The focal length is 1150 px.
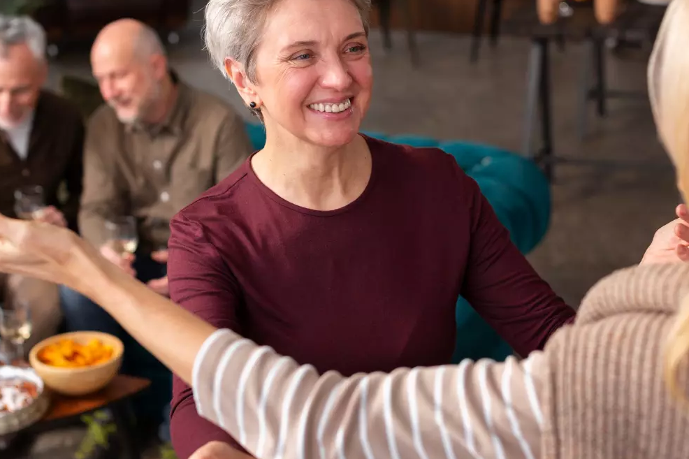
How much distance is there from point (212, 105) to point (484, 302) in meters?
1.99

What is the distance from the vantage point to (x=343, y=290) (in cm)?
150

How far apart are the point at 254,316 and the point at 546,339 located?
398 mm

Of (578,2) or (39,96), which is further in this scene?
(578,2)

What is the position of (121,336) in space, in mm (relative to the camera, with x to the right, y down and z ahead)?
(-668, 321, 3423)

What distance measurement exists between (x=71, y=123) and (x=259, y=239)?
225 centimetres

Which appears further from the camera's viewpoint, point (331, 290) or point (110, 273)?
point (331, 290)

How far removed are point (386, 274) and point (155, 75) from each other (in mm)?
2002

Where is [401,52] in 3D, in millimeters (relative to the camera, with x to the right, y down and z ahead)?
(411, -1279, 8323)

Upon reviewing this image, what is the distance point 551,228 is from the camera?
5131 mm

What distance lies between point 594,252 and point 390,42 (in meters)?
3.95

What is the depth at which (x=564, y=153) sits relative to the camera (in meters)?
6.09

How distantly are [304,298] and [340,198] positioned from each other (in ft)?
0.49

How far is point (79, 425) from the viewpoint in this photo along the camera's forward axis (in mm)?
3526

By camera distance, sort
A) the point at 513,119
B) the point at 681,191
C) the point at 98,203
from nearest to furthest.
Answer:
1. the point at 681,191
2. the point at 98,203
3. the point at 513,119

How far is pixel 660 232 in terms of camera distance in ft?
4.66

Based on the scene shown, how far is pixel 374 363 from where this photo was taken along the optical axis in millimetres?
1504

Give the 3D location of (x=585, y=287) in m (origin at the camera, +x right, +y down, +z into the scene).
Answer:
(0.95, 0.23, 4.52)

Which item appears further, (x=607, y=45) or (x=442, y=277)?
(x=607, y=45)

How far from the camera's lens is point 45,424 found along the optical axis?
2.61 m

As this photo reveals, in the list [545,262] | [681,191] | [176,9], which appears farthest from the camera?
[176,9]

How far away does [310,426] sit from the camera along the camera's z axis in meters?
0.97

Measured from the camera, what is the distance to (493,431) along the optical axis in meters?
0.95
